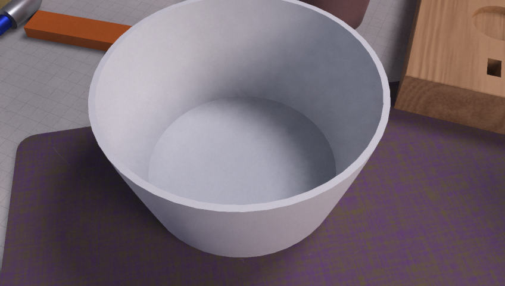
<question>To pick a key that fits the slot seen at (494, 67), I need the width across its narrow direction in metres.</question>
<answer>0.008</answer>
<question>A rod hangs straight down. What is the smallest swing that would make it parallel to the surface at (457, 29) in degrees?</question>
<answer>90</answer>
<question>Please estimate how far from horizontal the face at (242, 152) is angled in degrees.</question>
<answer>0</answer>
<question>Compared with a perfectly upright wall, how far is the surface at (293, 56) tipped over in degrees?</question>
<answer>11</answer>
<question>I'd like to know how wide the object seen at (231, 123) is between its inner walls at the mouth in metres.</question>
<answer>0.133</answer>
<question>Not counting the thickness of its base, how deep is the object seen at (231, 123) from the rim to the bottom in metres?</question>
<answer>0.067</answer>
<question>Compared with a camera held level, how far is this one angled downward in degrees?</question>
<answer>52</answer>
